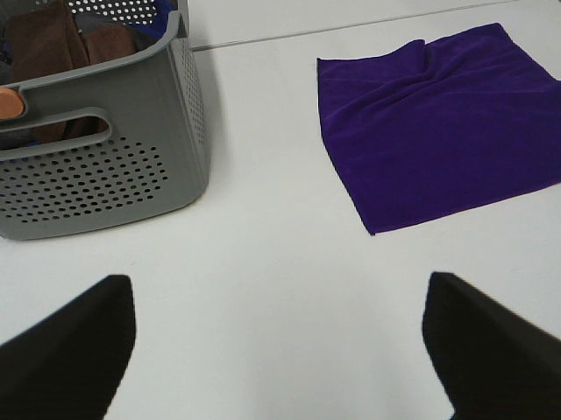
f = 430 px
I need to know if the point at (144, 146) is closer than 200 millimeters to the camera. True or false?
False.
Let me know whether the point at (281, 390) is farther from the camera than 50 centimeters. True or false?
False.
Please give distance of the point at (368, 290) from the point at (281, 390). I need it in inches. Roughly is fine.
4 inches.
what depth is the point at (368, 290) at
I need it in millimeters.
390 millimeters.
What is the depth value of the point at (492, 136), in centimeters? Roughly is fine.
50 centimeters.
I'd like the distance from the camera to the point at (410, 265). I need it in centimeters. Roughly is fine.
40 centimeters.
